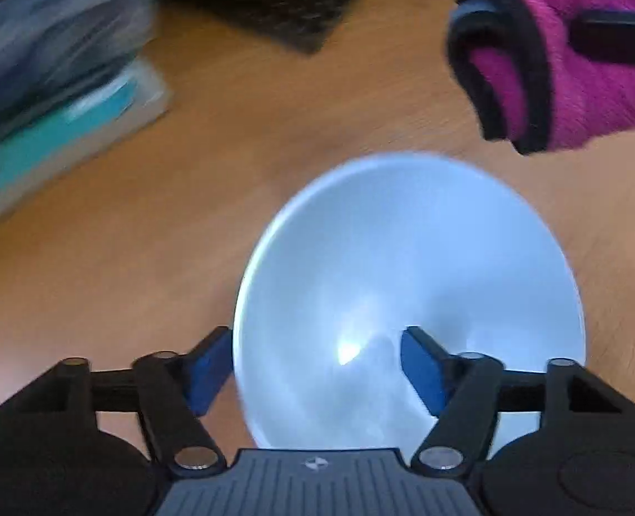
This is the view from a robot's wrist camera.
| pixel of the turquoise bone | Not found |
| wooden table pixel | column 111, row 266 |
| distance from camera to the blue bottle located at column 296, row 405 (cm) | No blue bottle in view |
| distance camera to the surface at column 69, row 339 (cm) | 16.5 |
